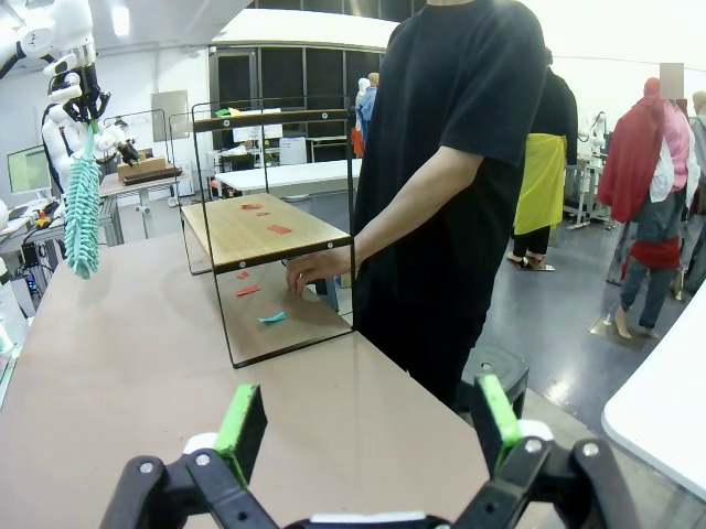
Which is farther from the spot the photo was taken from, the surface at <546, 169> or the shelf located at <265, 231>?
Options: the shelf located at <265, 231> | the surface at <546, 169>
the surface at <546, 169>

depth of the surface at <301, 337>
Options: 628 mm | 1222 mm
628 mm

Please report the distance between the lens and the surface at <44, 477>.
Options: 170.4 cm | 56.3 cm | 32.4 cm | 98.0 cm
32.4 cm

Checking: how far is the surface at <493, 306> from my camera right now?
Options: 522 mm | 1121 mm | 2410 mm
2410 mm

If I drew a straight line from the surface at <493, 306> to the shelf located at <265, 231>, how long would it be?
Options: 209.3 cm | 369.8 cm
209.3 cm

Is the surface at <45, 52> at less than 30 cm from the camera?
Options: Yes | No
No

